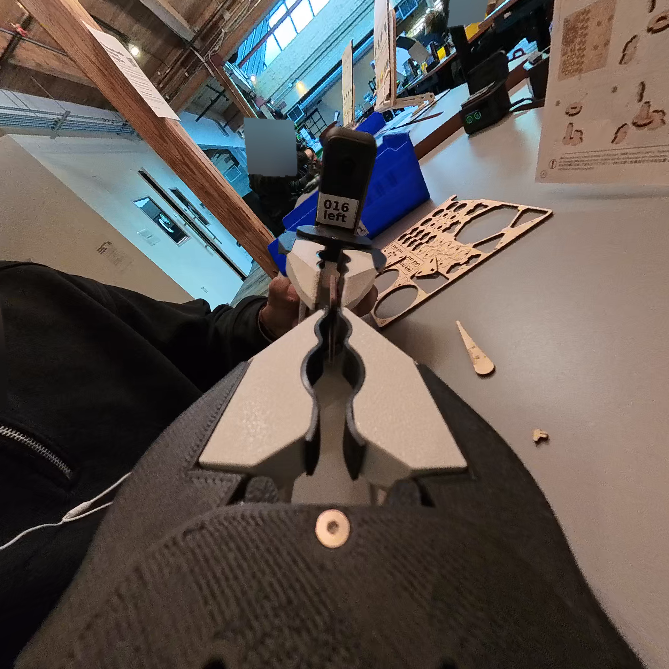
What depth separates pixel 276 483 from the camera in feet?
0.226

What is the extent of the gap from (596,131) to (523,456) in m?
0.255

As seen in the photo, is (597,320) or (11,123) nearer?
(597,320)

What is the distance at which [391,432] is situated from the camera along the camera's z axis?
0.071 metres

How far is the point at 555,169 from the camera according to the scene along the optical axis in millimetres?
255

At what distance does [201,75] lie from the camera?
4.827 metres

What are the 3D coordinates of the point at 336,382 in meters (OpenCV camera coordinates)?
(0.002, 0.047, 0.277)

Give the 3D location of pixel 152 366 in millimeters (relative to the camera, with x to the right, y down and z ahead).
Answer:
(-220, 38, 338)

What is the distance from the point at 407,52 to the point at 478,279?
5.571 m

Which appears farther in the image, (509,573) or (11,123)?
(11,123)

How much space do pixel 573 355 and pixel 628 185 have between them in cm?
17.0

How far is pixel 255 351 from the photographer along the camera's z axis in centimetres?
37.4

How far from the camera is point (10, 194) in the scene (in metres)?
3.155

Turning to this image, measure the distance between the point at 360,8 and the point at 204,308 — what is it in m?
7.185

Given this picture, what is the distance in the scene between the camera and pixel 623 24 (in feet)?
0.595

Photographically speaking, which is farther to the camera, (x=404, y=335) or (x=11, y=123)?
(x=11, y=123)

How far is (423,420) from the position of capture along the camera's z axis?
0.075 meters
